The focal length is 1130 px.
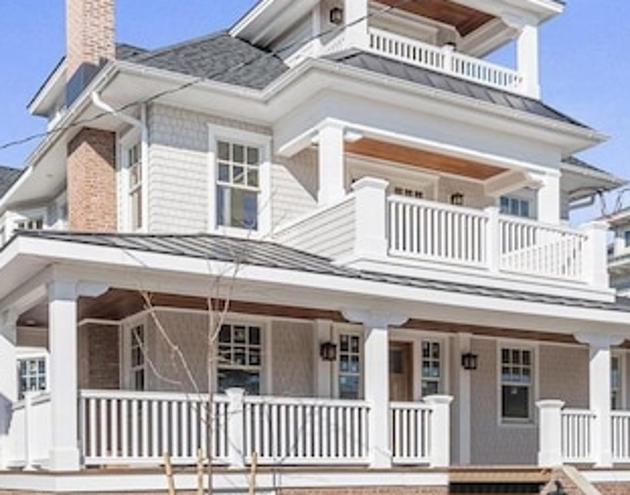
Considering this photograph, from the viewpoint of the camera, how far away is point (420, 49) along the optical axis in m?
20.1

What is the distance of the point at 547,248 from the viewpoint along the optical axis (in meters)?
19.6

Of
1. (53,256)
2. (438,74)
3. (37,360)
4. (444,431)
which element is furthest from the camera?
(37,360)

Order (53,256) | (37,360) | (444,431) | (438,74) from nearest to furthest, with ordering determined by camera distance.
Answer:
(53,256), (444,431), (438,74), (37,360)

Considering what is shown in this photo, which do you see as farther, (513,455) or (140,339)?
(513,455)

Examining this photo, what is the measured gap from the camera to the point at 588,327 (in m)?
18.9

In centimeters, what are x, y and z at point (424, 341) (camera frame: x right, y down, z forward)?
(198, 170, 2032)

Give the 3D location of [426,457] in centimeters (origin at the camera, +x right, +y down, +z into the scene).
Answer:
(164, 309, 1652)

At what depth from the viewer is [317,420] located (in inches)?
620

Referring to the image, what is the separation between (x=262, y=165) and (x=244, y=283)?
4.59 m

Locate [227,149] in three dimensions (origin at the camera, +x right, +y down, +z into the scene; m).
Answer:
(-1.45, -1.66, 19.20)

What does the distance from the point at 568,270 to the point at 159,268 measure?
833 cm

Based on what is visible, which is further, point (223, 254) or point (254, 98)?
point (254, 98)

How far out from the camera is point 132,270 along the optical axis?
47.9 feet

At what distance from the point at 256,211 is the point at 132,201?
80.8 inches

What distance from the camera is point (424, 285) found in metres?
16.6

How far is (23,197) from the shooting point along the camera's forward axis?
79.1 feet

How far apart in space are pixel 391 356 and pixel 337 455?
4.69 meters

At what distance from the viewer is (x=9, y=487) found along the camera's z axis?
616 inches

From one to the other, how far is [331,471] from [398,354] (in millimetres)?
5195

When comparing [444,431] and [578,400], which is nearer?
[444,431]

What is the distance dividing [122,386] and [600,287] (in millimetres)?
8421

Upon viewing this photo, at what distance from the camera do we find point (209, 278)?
1497cm
